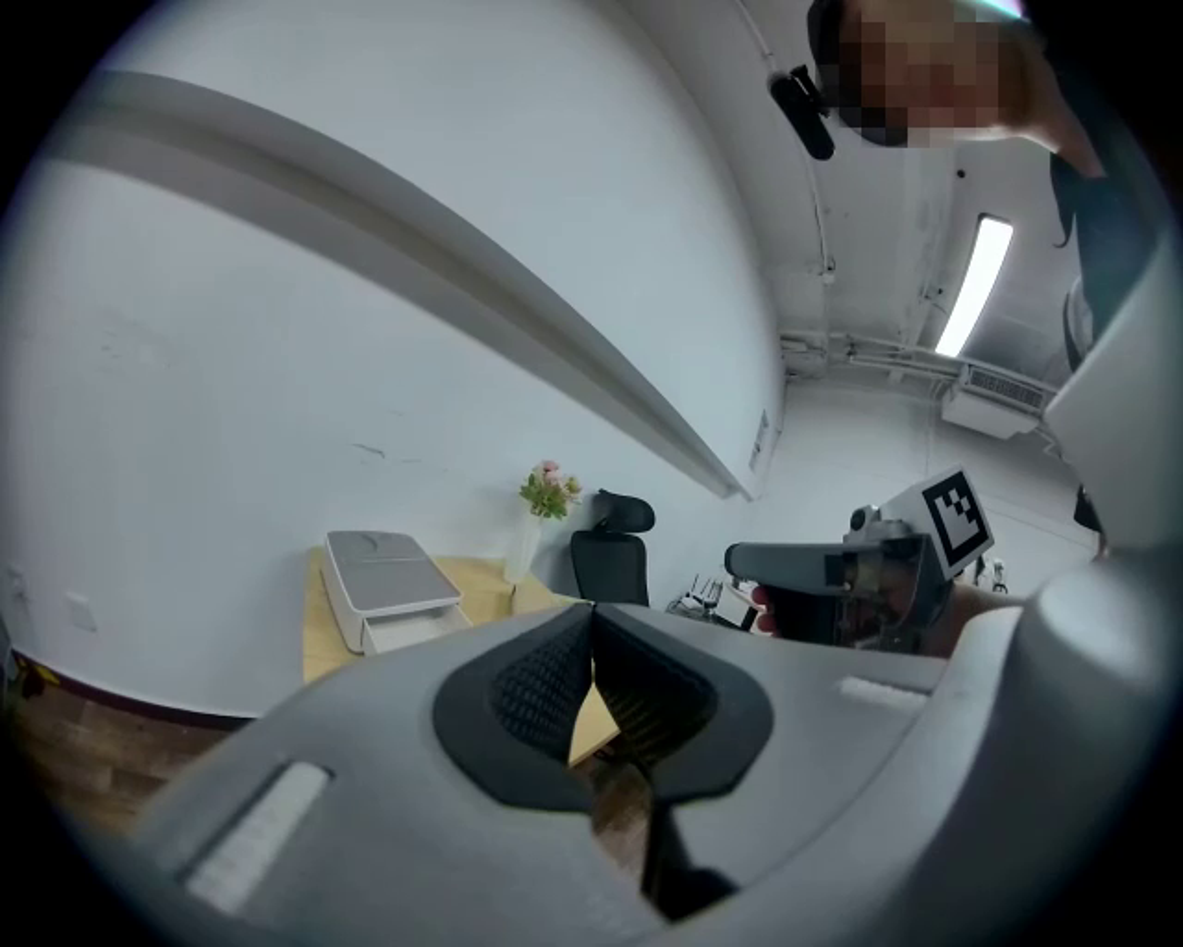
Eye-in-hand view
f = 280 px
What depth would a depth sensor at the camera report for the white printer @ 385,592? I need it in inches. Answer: 14.9
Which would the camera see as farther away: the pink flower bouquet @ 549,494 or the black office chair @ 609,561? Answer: black office chair
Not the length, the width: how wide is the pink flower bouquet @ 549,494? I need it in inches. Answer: 5.5
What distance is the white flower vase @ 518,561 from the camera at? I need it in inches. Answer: 30.2
